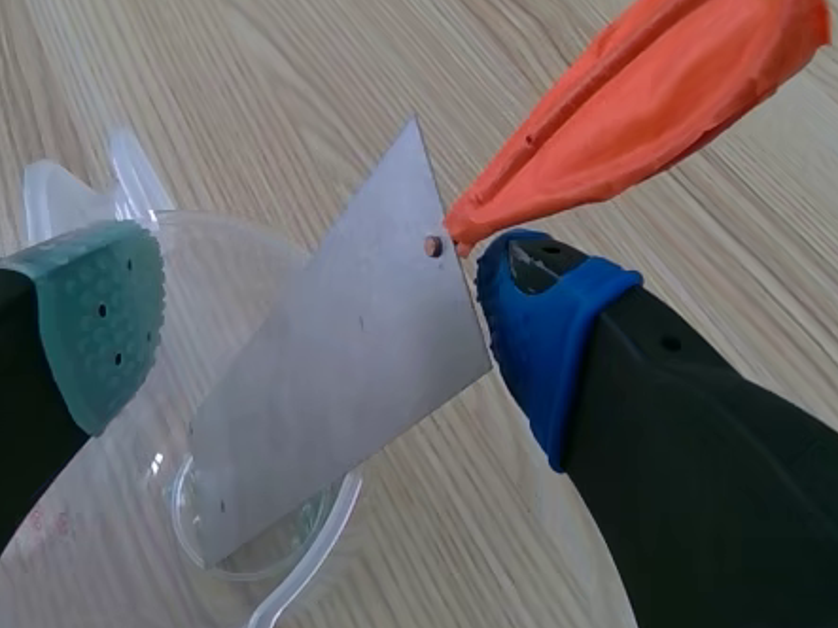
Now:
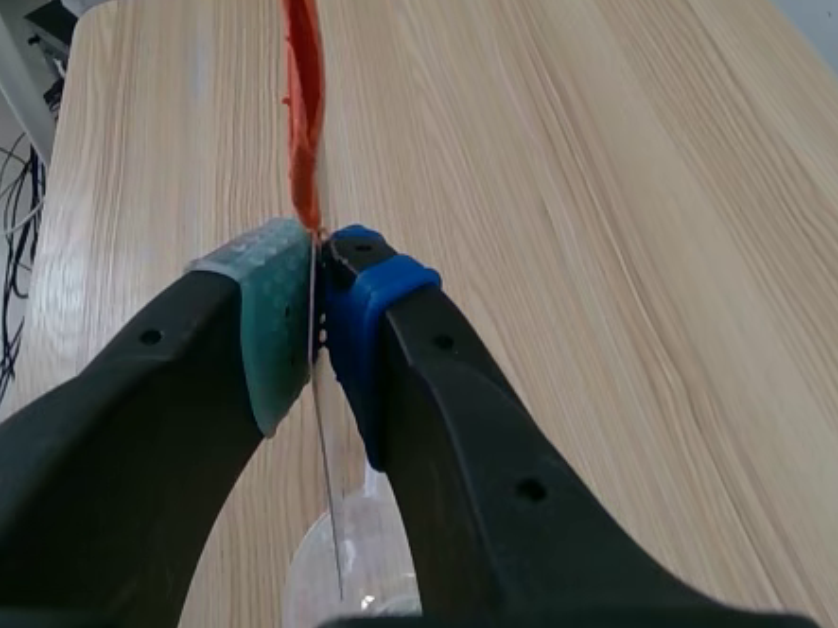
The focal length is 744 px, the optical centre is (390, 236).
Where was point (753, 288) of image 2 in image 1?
out of view
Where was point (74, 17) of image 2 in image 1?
out of view
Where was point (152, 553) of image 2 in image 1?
on the gripper
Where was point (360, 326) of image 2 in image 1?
on the gripper
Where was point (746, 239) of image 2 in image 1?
out of view
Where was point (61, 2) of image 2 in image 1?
out of view
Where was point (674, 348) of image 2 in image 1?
out of view
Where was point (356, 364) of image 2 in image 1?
on the gripper
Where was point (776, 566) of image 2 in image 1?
[720, 200]
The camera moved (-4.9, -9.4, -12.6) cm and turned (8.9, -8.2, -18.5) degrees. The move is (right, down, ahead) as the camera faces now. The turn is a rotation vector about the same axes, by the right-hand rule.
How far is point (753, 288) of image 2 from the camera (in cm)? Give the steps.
Match in image 1: out of view, so can't triangulate
Estimated depth ≈ 45.8 cm
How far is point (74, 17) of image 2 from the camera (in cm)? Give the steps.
Match in image 1: out of view, so can't triangulate
Estimated depth ≈ 111.2 cm
